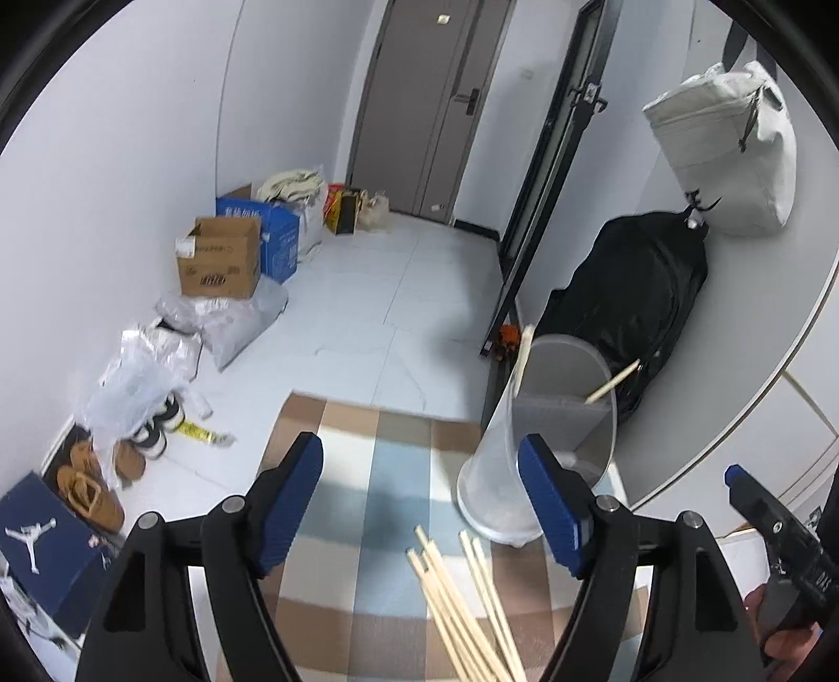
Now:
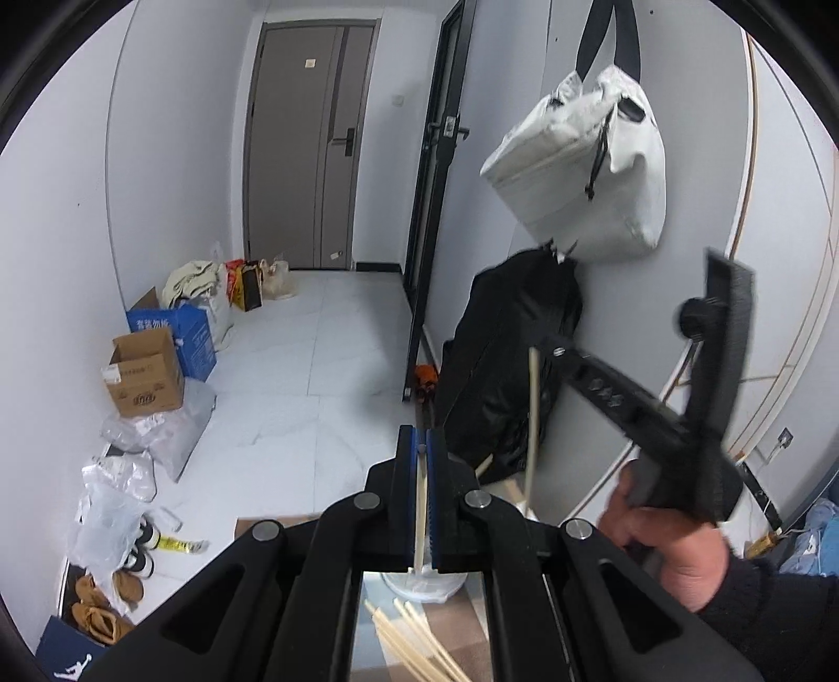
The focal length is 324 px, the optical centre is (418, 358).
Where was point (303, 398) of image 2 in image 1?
[378, 325]
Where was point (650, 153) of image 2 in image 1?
[786, 137]
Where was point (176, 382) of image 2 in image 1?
[252, 272]
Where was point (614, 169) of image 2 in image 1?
[760, 137]
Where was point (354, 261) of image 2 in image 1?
[454, 217]
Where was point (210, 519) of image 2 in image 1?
[244, 414]
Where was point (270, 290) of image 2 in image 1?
[365, 222]
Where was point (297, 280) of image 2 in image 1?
[393, 220]
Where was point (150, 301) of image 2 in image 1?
[244, 195]
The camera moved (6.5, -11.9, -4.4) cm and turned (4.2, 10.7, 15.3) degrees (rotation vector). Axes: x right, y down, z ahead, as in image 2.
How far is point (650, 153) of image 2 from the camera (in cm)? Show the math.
In image 1: (786, 137)
Lens distortion: too large to triangulate
Estimated depth ≈ 22.4 cm
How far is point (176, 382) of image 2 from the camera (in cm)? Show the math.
In image 1: (252, 272)
Lens distortion: too large to triangulate
Estimated depth ≈ 85.2 cm
